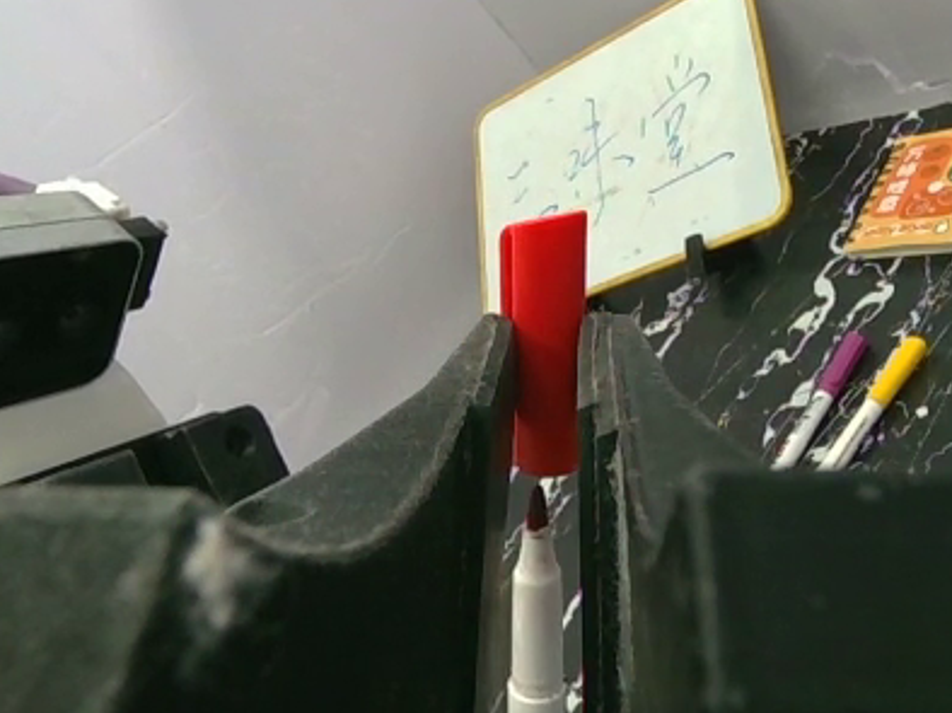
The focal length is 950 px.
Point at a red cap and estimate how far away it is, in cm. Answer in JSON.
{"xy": [540, 250], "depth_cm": 14.1}
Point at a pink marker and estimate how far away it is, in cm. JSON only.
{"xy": [834, 378], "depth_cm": 50.3}
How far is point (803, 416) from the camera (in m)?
0.498
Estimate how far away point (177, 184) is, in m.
0.772
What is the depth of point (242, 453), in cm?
21.8
